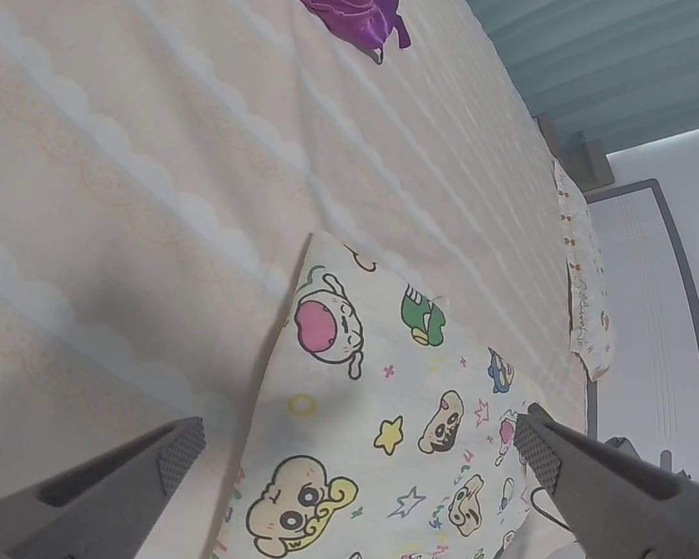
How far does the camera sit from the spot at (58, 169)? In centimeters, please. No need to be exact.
About 11cm.
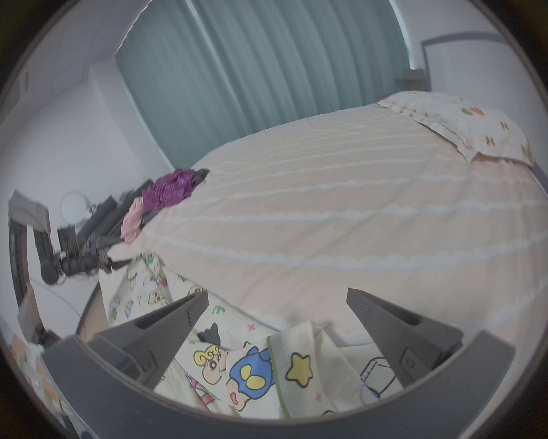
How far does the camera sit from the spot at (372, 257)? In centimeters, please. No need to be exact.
About 14cm.
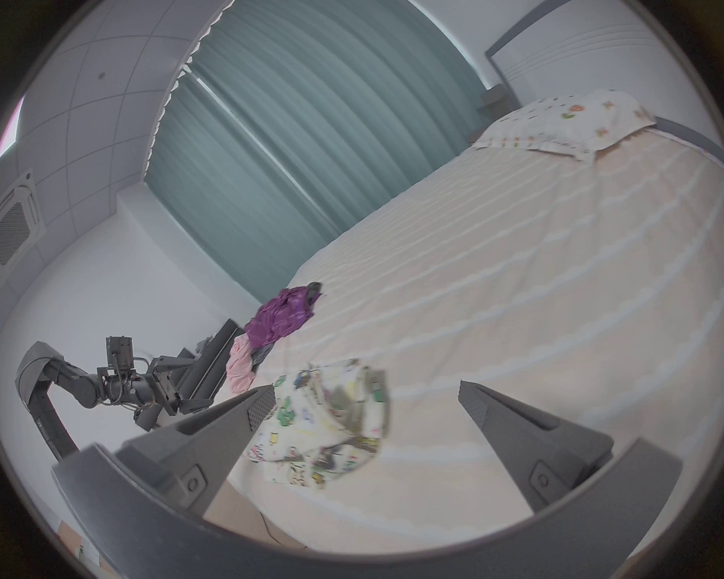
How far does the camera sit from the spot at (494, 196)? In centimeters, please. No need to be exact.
About 40cm.
